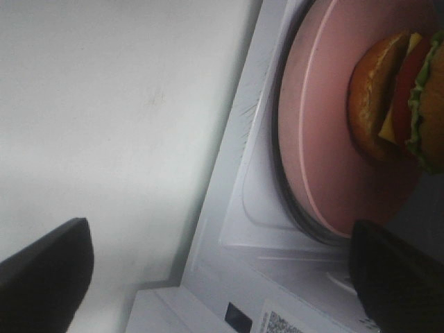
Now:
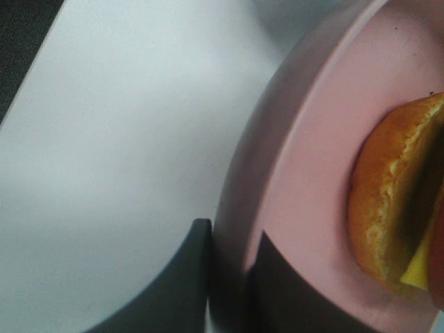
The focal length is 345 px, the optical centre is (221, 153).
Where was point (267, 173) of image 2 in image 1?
moved
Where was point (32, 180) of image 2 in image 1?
out of view
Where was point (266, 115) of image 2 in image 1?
moved
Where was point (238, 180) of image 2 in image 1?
moved
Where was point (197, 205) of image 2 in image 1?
out of view
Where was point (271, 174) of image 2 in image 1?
moved
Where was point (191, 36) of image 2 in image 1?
out of view
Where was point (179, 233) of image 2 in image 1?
out of view
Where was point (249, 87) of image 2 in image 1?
out of view
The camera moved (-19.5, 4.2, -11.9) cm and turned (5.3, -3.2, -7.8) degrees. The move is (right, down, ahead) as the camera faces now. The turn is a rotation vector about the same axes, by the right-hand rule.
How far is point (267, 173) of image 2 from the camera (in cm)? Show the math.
Same point in image 1: it moved, so can't triangulate
Depth ≈ 8.0 cm
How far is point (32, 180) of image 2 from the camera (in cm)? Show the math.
Same point in image 1: out of view, so can't triangulate
Depth ≈ 20.1 cm
